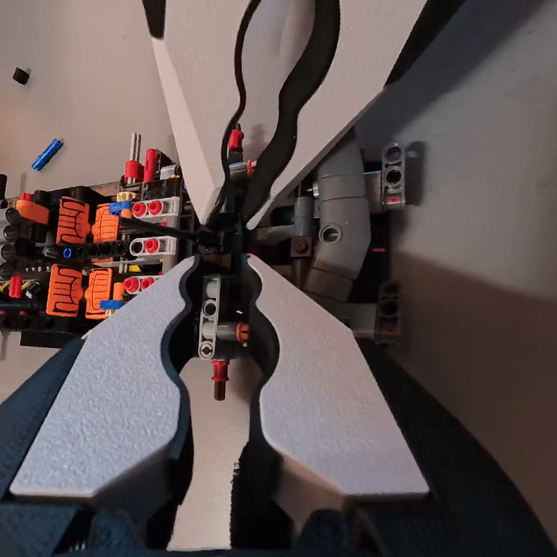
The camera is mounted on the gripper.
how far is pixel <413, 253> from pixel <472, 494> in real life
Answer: 10.8 centimeters
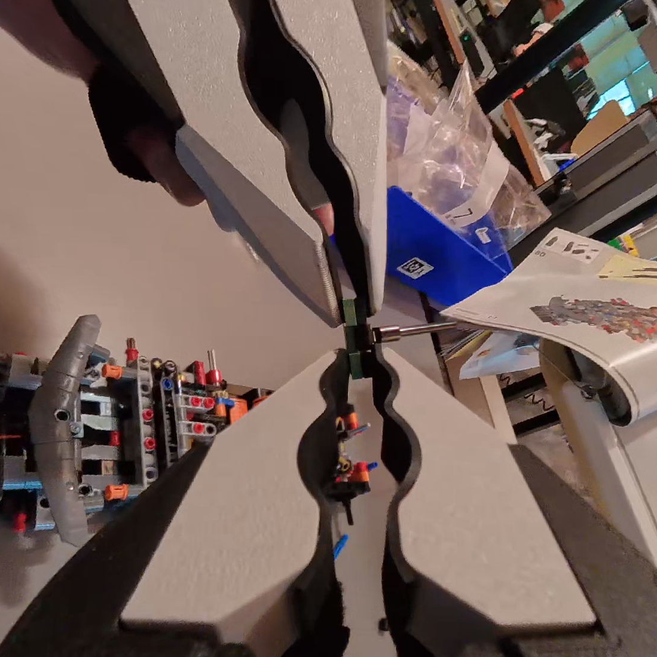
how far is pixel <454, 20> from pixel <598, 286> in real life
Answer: 278.1 centimeters
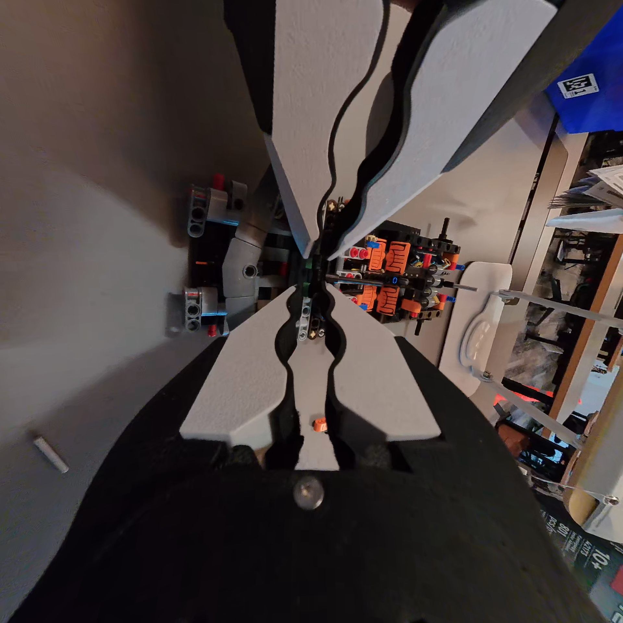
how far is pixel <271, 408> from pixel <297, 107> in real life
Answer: 8.4 centimeters
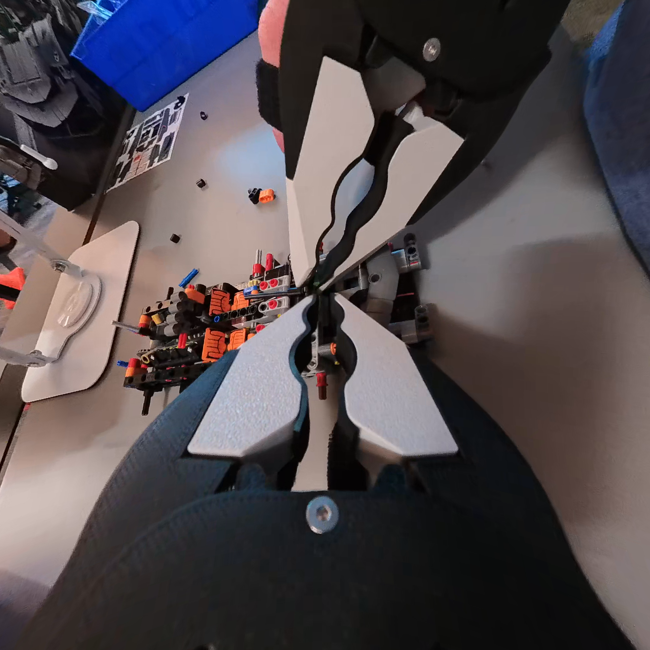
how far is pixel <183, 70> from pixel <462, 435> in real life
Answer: 65.0 centimeters
